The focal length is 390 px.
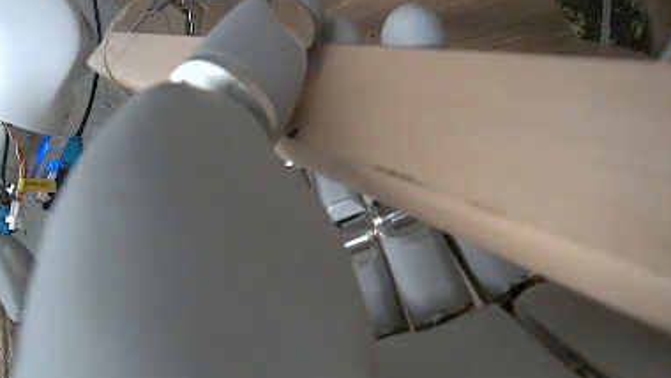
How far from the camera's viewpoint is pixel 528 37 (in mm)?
270

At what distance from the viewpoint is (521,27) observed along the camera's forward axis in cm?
27.1

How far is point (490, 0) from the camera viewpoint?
27.9 centimetres

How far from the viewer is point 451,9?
0.30 meters

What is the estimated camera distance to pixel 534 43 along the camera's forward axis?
269 mm

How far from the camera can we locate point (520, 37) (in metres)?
0.28
